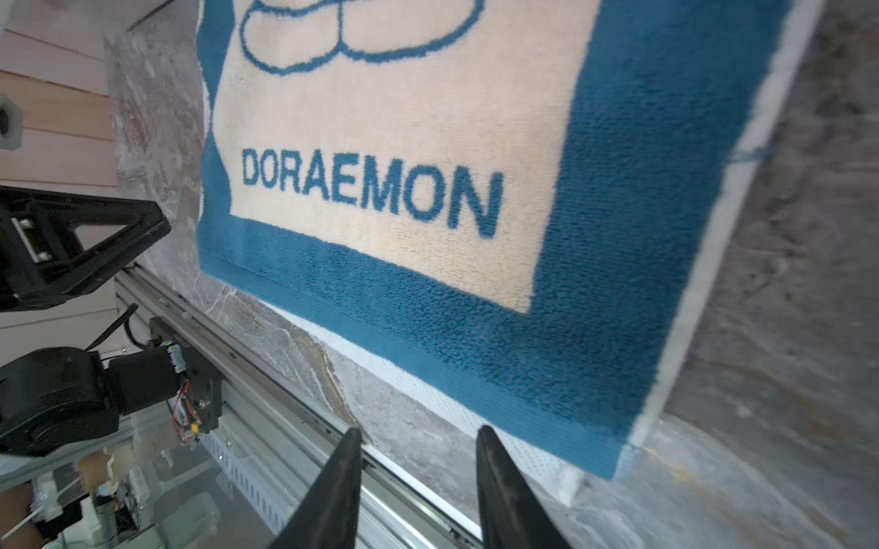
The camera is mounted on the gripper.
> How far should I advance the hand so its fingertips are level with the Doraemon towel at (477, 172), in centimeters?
Around 7.1 centimeters forward.
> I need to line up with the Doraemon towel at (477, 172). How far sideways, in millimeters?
Probably 26 millimeters right.
